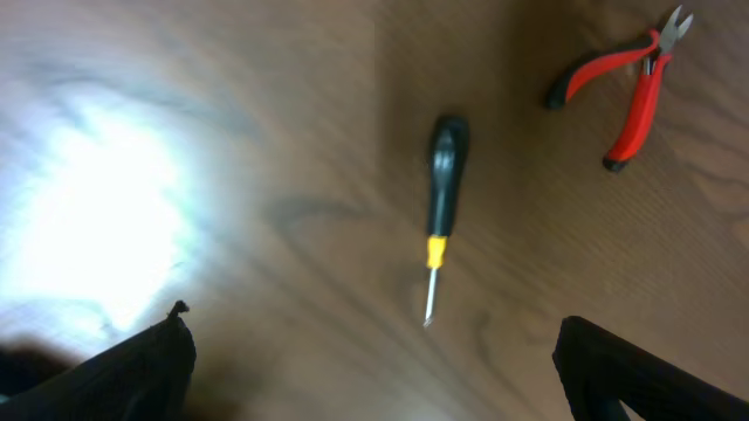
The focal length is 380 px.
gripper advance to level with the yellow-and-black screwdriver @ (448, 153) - 15 cm
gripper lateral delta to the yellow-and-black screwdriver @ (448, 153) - 5 cm to the right
